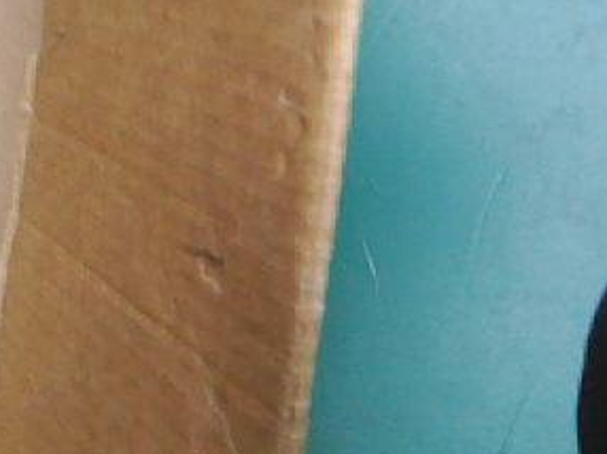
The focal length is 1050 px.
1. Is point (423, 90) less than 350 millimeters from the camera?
yes
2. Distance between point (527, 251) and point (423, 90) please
43 millimeters
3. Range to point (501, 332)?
243 millimeters
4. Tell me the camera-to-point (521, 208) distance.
237 millimeters
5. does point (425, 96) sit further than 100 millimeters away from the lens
yes
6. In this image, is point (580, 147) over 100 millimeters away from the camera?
yes
